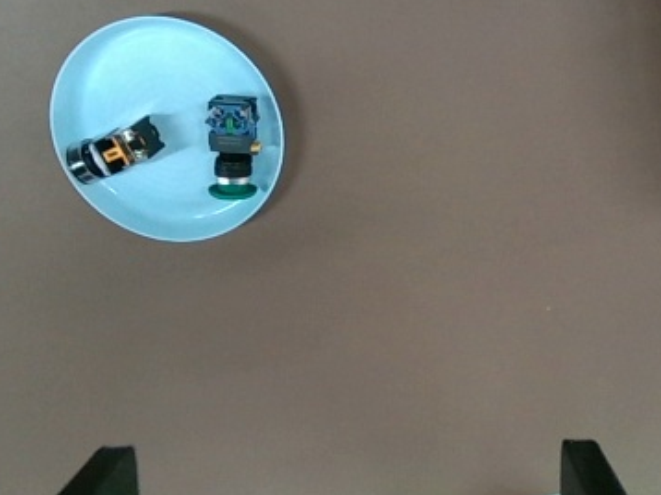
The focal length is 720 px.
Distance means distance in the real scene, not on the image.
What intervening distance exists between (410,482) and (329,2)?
468 millimetres

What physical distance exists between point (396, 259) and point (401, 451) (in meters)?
0.209

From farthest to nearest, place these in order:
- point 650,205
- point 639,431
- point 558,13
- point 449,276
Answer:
point 639,431 → point 449,276 → point 650,205 → point 558,13

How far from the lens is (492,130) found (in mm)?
556

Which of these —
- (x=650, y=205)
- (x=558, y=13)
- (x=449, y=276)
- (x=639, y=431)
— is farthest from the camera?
(x=639, y=431)

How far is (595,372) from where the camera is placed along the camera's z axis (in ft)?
2.111

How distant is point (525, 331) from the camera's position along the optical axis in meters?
0.633

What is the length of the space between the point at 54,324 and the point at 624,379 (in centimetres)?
52.6

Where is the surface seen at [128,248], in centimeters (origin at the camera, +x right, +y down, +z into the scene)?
(-17.4, -0.1, 64.5)

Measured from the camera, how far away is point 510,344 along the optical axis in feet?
2.104

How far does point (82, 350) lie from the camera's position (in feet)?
2.296

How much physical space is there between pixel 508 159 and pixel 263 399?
0.326 meters

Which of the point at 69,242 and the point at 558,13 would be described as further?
the point at 69,242

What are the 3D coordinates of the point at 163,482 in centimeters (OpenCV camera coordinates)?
(-16.6, 23.5, 76.1)

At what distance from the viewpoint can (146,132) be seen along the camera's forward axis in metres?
0.572

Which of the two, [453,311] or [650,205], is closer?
[650,205]

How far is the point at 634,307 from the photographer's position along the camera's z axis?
1.998 feet

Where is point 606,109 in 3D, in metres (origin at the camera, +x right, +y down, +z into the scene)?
(0.216, -0.107, 0.536)

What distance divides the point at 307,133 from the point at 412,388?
0.261 metres

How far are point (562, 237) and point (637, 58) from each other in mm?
159

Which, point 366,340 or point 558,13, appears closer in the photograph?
point 558,13

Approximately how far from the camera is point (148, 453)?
29.36 inches

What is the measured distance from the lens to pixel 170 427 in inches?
28.67
